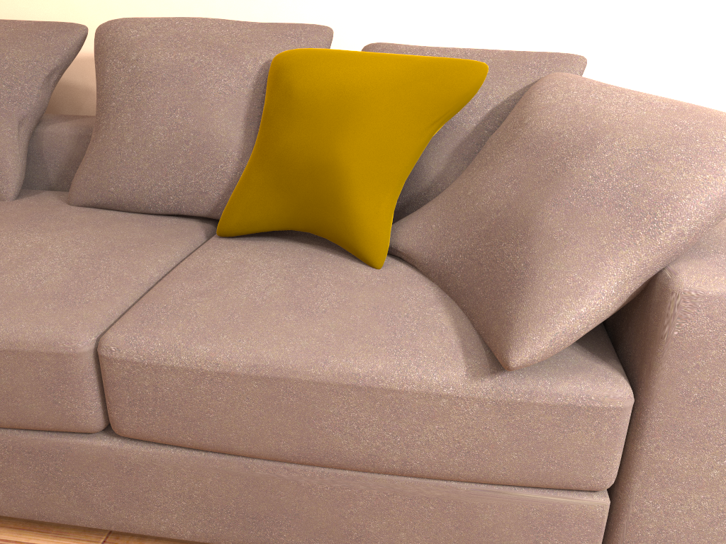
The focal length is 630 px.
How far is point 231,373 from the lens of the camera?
119 cm

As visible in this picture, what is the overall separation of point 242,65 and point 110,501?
1201 millimetres

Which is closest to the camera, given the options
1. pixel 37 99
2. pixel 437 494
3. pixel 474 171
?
pixel 437 494

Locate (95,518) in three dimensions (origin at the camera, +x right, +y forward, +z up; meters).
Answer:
(-0.59, 1.40, -0.55)

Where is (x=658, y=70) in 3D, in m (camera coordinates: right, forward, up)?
(1.04, 2.21, 0.71)

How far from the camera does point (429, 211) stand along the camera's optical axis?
1.50 meters

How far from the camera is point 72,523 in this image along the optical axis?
142 cm

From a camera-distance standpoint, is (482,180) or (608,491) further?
(482,180)

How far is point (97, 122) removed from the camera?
1.94m

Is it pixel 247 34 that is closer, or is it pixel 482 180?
pixel 482 180

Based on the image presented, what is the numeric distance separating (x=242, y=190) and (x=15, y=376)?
705 mm

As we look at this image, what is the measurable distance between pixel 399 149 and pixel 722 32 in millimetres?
1407

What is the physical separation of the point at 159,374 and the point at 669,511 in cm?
100

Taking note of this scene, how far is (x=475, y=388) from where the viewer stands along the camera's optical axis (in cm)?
113

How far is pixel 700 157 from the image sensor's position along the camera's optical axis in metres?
1.07

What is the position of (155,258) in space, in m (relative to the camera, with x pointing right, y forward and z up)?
(-0.52, 1.58, 0.03)

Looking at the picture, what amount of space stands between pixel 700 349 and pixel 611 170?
344mm

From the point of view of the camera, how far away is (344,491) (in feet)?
4.16

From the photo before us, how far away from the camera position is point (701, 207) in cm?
103

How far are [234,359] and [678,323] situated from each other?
780mm

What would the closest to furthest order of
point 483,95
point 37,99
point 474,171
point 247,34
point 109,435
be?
point 109,435 → point 474,171 → point 483,95 → point 247,34 → point 37,99

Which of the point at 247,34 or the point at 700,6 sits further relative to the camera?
the point at 700,6

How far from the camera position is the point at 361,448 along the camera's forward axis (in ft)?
3.96
